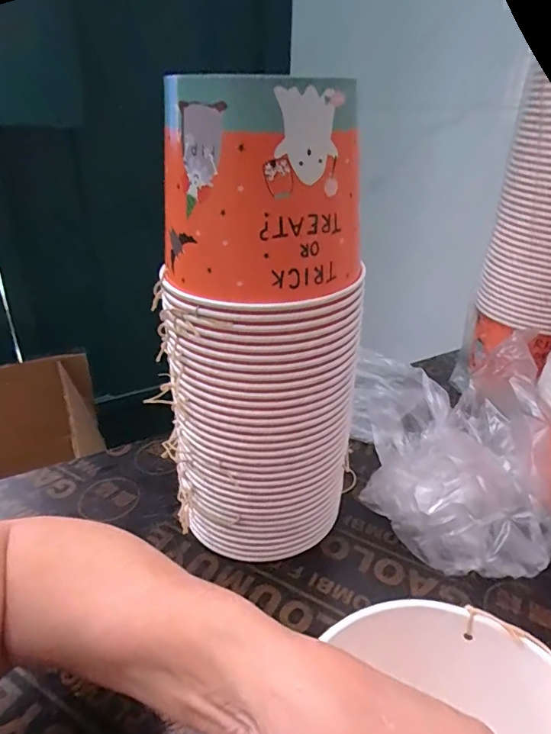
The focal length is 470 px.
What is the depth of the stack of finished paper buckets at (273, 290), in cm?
38.9
